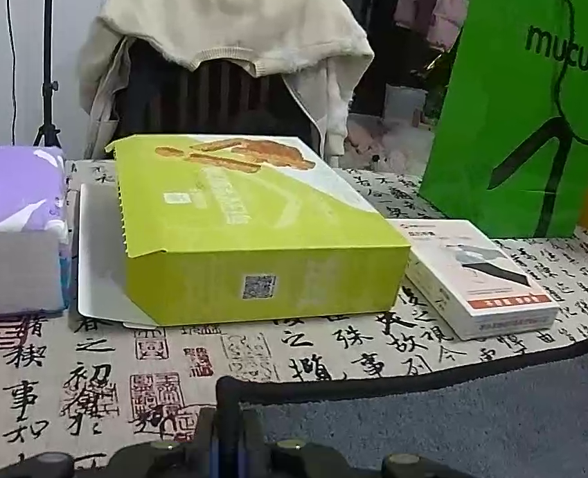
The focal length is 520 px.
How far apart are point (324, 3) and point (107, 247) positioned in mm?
1032

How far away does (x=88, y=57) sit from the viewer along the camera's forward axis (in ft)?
3.413

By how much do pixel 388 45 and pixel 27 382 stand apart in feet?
10.736

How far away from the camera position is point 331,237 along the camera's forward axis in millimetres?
302

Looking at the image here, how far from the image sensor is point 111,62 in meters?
1.045

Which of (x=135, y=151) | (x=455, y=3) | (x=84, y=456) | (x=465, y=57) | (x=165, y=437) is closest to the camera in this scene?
(x=84, y=456)

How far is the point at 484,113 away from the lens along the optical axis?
0.452 meters

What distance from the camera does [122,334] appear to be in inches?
10.72

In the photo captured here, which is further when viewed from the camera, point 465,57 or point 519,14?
point 465,57

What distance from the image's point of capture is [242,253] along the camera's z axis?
0.905ft

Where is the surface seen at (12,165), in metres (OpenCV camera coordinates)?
(-0.177, -0.051, 0.295)

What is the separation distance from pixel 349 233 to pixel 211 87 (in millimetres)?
972

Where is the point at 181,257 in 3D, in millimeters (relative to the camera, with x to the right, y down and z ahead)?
(-58, 9, 265)

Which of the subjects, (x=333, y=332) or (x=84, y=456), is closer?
(x=84, y=456)

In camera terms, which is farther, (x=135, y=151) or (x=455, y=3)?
(x=455, y=3)

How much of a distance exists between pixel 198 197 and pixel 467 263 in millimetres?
202

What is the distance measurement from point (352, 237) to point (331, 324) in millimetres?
55

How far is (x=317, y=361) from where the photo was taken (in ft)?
0.927

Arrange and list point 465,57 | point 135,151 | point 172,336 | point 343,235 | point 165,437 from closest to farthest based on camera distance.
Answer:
point 165,437 < point 172,336 < point 343,235 < point 135,151 < point 465,57

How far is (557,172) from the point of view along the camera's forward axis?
0.488 meters

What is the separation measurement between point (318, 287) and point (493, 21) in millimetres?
316

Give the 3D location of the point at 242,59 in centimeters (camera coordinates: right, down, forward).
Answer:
(-11.0, -42.2, 115.8)

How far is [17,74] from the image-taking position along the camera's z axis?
51.54 inches
